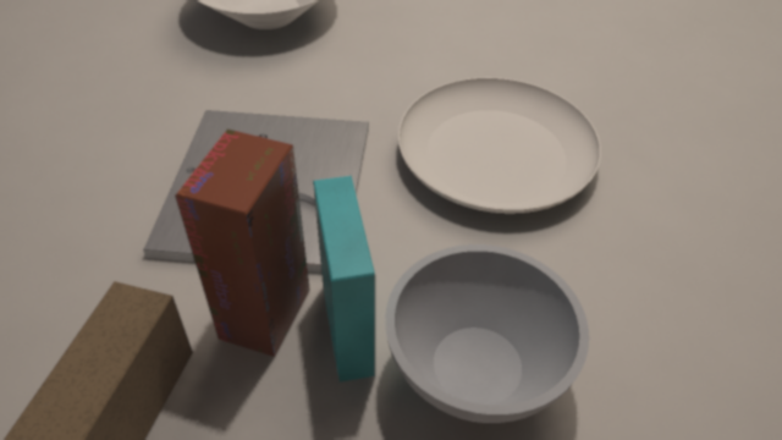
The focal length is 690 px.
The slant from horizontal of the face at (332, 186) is 0°.
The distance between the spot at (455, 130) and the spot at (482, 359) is 0.204 metres.
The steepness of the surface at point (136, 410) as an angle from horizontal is 90°.
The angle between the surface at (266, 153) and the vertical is 90°.
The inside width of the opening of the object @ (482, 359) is 0.093 metres.
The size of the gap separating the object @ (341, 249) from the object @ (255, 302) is 0.008 metres.
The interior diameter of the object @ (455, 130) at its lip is 0.142 metres.
